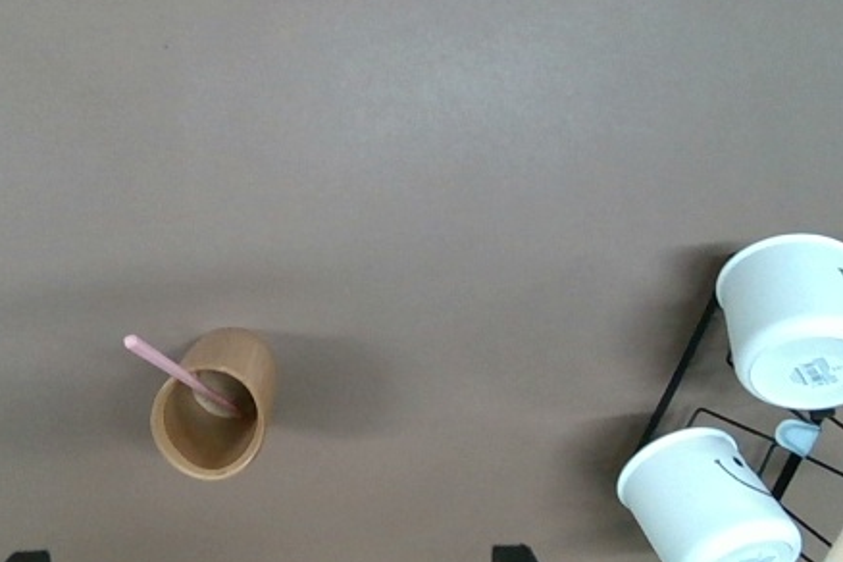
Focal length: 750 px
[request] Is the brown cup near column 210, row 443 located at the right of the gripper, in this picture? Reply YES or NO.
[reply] NO
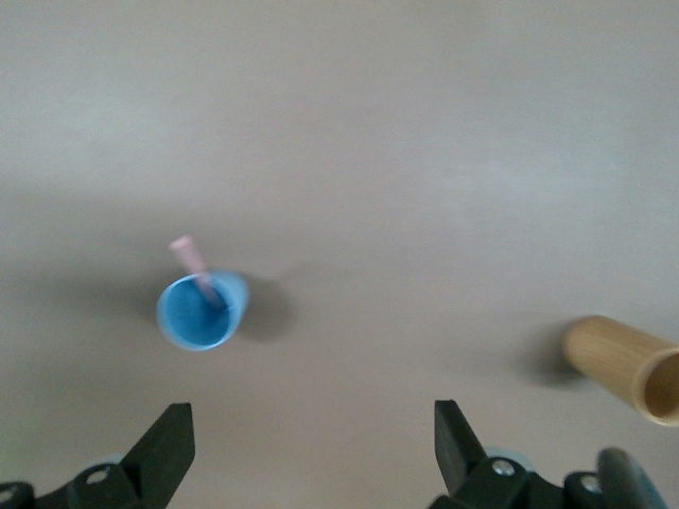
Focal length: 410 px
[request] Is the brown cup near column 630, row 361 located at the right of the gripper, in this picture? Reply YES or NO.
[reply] YES
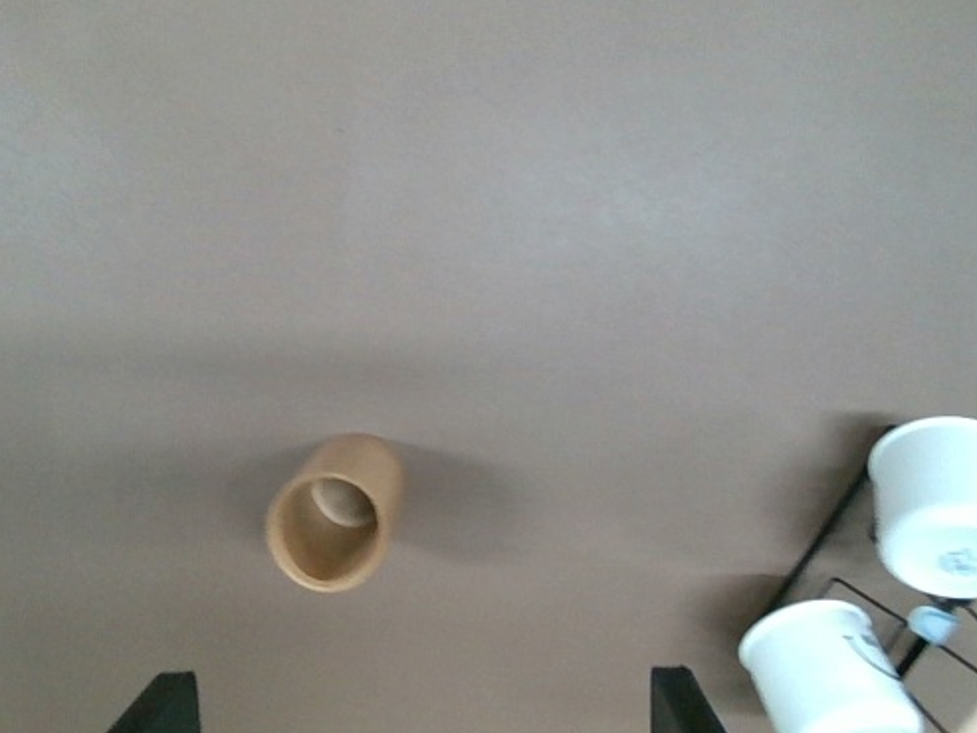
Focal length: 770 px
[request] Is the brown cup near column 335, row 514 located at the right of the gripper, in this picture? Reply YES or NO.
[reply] NO
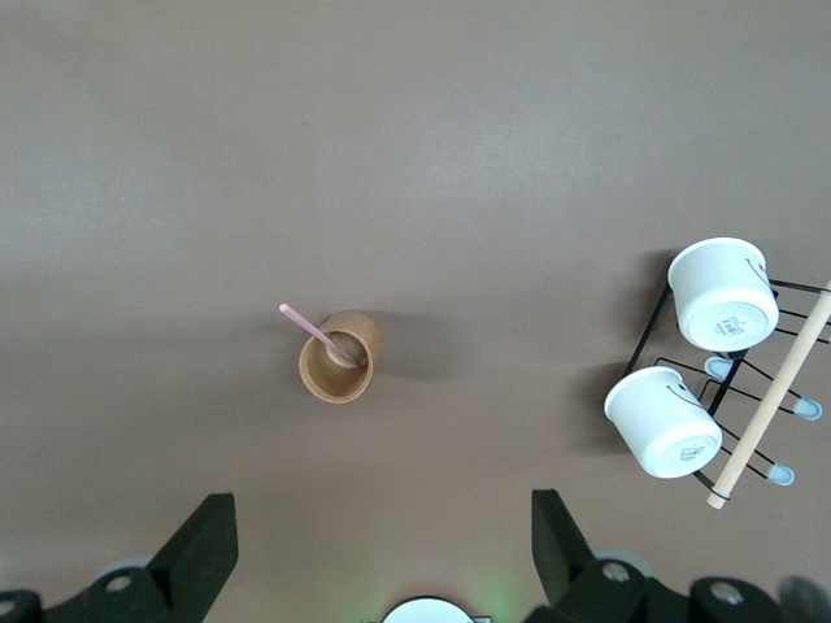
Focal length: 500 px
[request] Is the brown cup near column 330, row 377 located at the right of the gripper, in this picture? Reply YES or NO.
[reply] NO
